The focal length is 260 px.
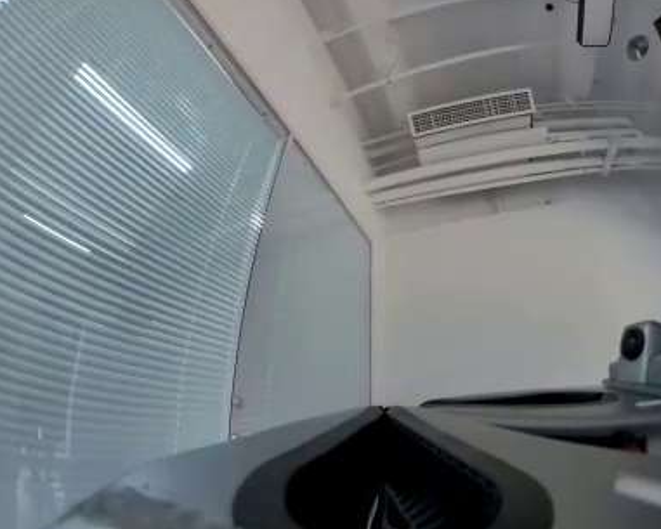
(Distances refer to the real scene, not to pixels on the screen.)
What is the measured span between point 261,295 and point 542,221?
94.58 inches

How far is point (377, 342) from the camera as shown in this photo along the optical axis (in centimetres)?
199.0

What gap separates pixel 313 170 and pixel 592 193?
2606 mm

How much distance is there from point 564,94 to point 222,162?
2.803 m

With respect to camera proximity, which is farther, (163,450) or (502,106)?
(502,106)

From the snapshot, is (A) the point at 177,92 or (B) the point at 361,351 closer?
(A) the point at 177,92

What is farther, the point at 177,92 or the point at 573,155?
the point at 573,155

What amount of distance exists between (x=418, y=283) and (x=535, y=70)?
2254mm

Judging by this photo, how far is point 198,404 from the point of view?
0.685 meters

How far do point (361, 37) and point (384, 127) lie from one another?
2.934 ft

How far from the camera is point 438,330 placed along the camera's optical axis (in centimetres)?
193.1

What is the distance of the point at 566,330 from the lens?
1.440 m

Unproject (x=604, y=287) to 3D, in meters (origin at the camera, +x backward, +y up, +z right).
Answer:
(-1.392, -0.173, 2.148)

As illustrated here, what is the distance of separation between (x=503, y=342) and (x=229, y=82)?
2.315 meters

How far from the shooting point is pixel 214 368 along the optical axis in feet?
2.520

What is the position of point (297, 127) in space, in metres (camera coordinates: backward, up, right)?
(-1.444, 0.797, -0.209)

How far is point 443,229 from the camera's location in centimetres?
233.5

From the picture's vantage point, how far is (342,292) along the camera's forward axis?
1629 millimetres

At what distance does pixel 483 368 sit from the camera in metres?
1.638

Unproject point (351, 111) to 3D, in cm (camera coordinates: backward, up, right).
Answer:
(-229.0, 145.6, 16.1)

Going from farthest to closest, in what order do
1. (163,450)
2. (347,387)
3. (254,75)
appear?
(347,387) > (254,75) > (163,450)

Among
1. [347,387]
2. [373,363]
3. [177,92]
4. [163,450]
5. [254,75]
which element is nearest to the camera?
[163,450]

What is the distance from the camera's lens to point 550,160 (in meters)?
1.682
